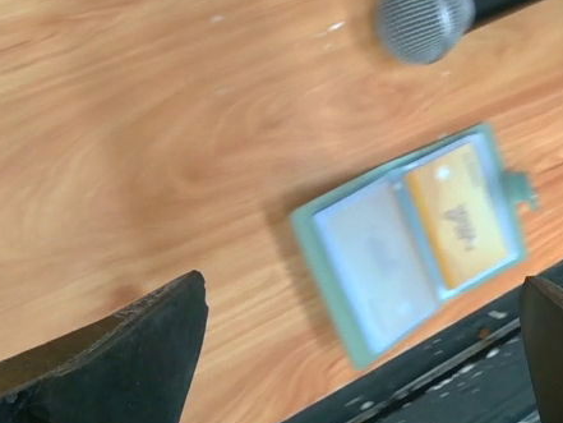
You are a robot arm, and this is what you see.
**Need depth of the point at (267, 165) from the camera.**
About 33.1 cm.

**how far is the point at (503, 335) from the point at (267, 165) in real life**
About 21.7 cm.

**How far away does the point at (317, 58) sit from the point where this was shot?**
About 33.2 cm.

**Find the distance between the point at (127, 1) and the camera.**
About 30.8 cm.

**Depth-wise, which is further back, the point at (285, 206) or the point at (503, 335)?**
The point at (503, 335).

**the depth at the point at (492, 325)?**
About 38.9 cm.

